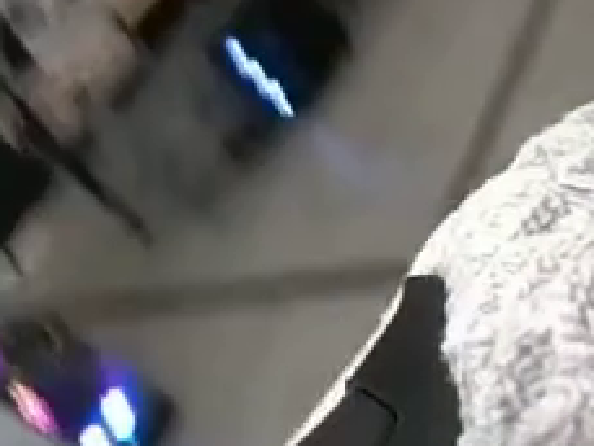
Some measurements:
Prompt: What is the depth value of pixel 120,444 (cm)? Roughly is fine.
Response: 251 centimeters

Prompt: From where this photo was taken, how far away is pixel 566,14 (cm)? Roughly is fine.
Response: 254 centimeters

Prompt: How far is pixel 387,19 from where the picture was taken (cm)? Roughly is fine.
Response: 356 centimeters

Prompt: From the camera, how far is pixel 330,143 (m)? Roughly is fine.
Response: 3.13 meters

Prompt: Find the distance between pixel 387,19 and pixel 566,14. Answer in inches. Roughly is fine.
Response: 45 inches

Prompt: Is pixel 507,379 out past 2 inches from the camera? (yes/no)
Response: yes

